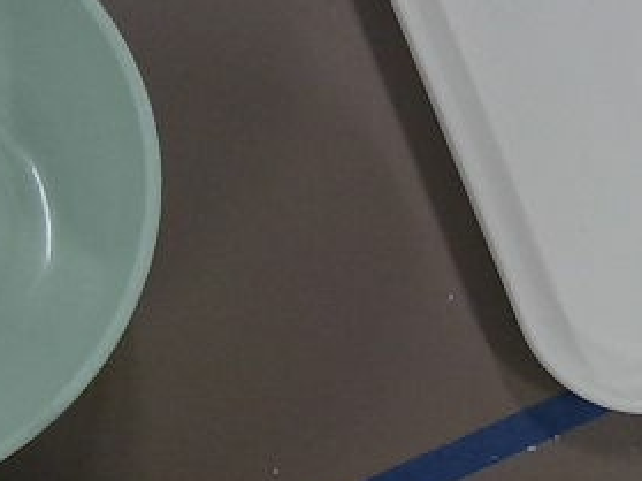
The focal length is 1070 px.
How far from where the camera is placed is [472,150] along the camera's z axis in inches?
11.10

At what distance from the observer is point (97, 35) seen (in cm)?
23.3

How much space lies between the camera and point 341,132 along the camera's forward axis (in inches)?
11.41

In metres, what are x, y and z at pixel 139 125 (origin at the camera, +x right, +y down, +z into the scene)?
(-0.038, -0.024, 0.229)

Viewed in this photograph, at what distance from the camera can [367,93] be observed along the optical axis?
29.2 cm

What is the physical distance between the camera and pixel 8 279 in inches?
10.32

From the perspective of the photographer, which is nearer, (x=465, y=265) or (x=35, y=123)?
(x=35, y=123)

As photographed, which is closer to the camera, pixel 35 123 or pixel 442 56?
pixel 35 123

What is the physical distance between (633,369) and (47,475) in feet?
0.504

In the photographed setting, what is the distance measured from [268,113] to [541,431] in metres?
0.112

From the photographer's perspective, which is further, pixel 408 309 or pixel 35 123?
pixel 408 309

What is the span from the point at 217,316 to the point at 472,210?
74 millimetres

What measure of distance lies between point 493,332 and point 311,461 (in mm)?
59

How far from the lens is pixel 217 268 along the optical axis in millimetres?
280

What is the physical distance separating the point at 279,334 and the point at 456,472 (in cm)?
5.9

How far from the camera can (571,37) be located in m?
0.298

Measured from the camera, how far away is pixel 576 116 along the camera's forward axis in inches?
11.56

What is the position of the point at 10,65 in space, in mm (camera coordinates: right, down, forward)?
(-72, -40, 257)

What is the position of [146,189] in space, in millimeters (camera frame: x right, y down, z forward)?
(-36, -10, 226)

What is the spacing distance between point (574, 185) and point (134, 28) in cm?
12.5

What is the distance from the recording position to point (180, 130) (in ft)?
0.942
